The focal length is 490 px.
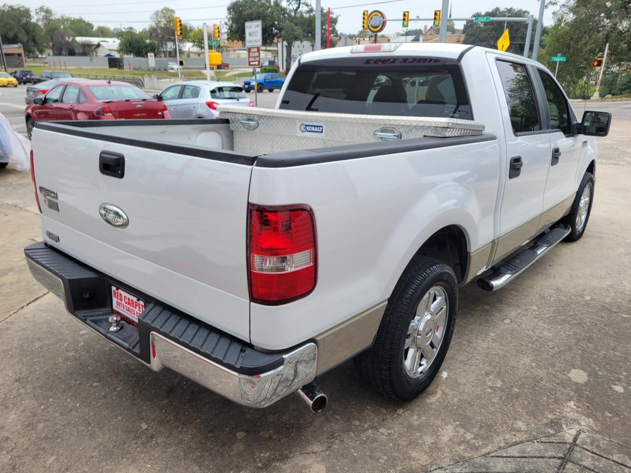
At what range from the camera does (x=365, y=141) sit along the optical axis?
3326 mm

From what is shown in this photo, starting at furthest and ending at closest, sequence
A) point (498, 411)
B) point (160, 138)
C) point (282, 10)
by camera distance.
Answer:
point (282, 10), point (160, 138), point (498, 411)

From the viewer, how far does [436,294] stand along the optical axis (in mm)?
2771

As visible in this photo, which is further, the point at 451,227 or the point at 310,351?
the point at 451,227

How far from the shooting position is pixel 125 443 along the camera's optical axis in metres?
2.48

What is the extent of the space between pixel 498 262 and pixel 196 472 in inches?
107

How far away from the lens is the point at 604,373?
3.13 metres

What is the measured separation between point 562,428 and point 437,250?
1.20 m

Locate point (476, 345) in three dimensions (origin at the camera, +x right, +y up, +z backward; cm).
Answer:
(115, -78, -347)

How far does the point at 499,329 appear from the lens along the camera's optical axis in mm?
3711

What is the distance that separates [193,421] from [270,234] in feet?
4.68

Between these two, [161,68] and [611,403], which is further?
[161,68]

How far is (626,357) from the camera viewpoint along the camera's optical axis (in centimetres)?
333

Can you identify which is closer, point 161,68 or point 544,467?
point 544,467

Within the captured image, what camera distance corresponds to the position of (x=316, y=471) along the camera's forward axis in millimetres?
2305

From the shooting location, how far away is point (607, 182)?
9.16 metres

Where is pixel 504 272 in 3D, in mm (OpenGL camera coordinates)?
(1417, -272, -3654)

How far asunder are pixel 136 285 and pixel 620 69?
2156 inches

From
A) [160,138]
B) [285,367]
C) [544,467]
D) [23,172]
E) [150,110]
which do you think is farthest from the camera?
[150,110]

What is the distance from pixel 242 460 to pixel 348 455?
1.71 feet

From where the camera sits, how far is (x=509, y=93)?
11.2 ft

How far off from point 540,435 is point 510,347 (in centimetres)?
95

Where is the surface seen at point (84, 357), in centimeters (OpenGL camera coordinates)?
(-155, -81, -326)
